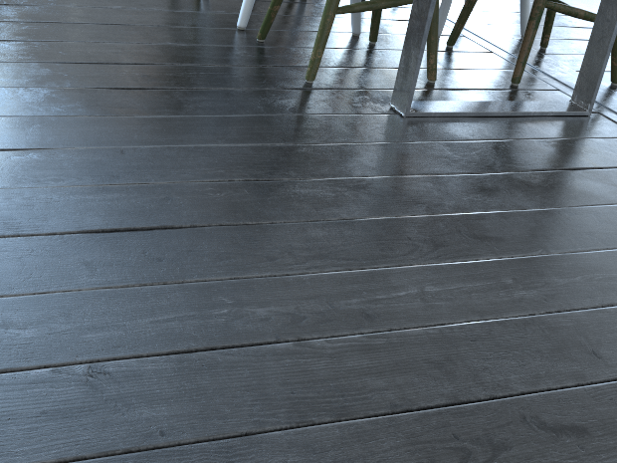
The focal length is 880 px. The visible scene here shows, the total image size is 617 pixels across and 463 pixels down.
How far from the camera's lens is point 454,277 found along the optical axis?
158 centimetres

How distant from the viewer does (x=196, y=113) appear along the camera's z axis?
2.06 m

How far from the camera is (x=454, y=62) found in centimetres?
279

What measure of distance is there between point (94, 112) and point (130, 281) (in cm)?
71

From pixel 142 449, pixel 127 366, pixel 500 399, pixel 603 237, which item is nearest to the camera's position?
pixel 142 449

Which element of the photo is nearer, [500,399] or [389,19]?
[500,399]

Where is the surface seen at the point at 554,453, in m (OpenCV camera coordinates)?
(0.32, 0.29, 1.21)

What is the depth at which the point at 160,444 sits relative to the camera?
108cm

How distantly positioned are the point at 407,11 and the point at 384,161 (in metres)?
1.50

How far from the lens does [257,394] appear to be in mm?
1199

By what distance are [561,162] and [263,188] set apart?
0.81 meters

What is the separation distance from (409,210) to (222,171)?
0.39 metres

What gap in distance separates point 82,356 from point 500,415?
0.58 metres

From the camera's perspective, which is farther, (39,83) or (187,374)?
(39,83)

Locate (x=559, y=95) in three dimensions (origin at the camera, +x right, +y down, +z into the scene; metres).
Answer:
(0.75, -0.41, 2.65)

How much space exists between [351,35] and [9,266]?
5.86 ft

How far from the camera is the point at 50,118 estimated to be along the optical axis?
6.16 feet

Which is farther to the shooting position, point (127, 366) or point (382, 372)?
point (382, 372)

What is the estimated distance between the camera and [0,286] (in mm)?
1306

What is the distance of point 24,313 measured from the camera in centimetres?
126

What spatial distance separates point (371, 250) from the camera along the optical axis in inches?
63.3

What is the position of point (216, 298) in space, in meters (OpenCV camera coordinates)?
(-0.15, 0.10, 1.38)

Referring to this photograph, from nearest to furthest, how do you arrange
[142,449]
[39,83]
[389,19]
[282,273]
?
1. [142,449]
2. [282,273]
3. [39,83]
4. [389,19]
